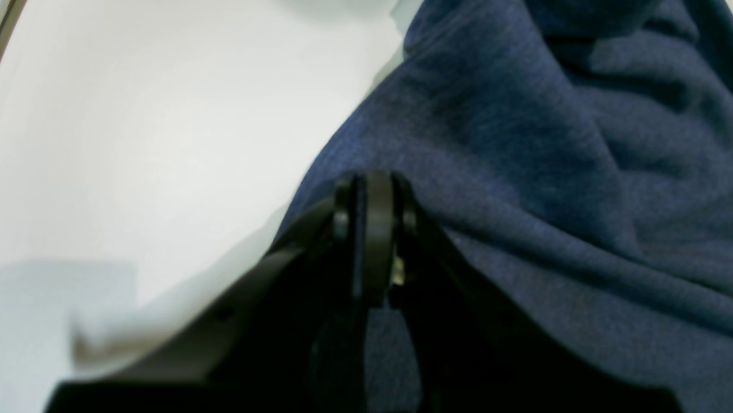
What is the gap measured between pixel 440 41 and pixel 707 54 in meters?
0.170

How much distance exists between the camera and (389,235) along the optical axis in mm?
97

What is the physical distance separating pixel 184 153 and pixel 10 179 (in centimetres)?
6.6

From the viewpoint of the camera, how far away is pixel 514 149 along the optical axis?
13.8 centimetres

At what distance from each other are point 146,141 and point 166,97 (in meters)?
0.022

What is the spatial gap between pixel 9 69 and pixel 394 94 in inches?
6.27

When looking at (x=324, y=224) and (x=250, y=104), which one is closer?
(x=324, y=224)

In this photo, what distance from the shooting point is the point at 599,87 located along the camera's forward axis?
0.159 metres

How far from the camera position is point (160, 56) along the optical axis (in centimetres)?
14.4

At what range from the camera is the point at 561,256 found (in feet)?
0.454

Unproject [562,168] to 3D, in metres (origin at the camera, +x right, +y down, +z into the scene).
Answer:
(0.085, -0.016, 0.136)

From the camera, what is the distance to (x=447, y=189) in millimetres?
135

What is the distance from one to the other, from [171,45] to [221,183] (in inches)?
2.58

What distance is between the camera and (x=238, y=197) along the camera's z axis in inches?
5.92

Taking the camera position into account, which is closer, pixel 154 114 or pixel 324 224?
pixel 324 224

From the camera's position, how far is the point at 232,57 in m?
0.152

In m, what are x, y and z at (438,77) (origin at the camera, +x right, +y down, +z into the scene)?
(0.030, -0.053, 0.132)

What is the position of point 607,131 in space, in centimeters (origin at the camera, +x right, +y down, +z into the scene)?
(12.0, -3.7, 15.5)

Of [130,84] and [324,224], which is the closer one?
[324,224]

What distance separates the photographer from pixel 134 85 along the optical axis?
0.142 metres

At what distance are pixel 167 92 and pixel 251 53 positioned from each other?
0.137 ft
